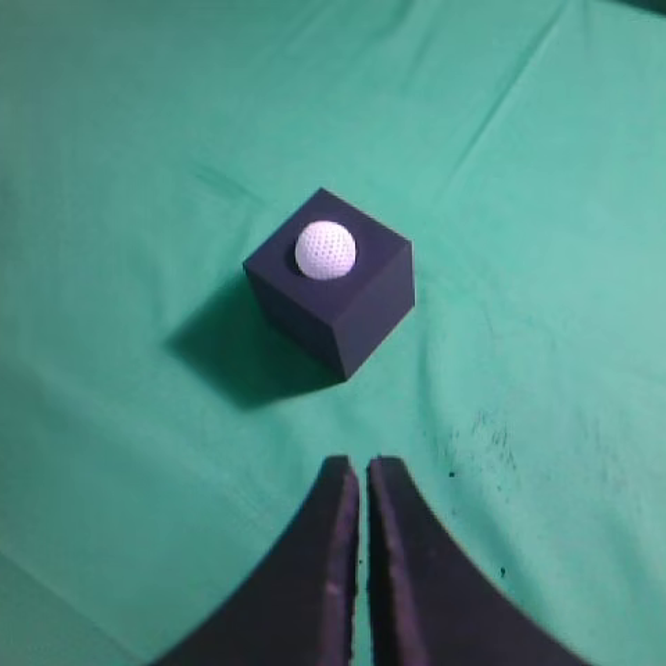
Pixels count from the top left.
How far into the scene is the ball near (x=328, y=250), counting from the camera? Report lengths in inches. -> Roughly 17.2 inches.
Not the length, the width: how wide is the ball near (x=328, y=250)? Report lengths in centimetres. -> 4.0 centimetres
